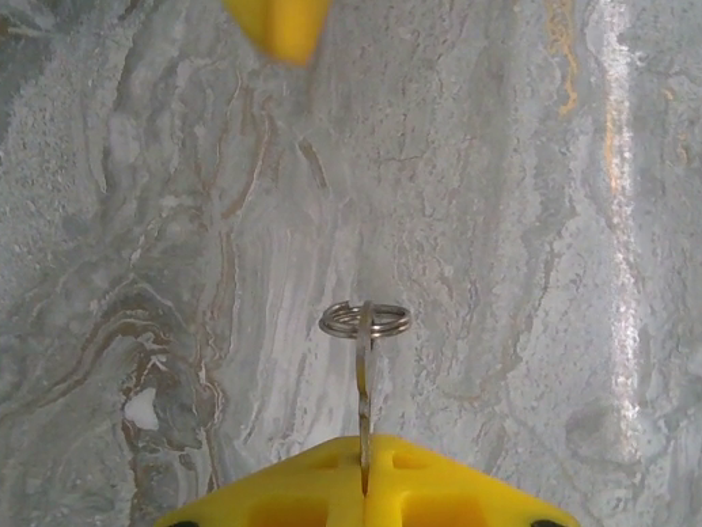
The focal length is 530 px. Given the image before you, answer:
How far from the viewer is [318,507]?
0.231 ft

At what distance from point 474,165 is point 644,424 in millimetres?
141

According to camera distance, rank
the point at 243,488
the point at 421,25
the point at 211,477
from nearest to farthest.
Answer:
the point at 243,488
the point at 421,25
the point at 211,477

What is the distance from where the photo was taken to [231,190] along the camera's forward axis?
0.823 feet

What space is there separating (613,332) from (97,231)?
0.247 meters

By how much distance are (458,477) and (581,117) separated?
20.2cm

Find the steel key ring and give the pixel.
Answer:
(364, 321)

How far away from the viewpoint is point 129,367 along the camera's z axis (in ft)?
0.868

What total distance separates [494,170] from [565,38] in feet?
0.208

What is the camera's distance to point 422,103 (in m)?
0.238

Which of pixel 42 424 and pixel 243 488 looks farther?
pixel 42 424

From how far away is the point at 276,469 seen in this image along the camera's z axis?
7.8 cm

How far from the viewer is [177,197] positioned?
0.254 meters

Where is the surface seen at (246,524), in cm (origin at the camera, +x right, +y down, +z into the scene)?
(-1.3, 3.3, 6.7)

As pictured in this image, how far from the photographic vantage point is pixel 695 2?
0.222m

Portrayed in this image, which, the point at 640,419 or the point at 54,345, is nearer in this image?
the point at 640,419

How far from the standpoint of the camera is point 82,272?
26.3 centimetres

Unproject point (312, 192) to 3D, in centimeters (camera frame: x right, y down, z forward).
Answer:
(-1.8, -3.3, 24.7)
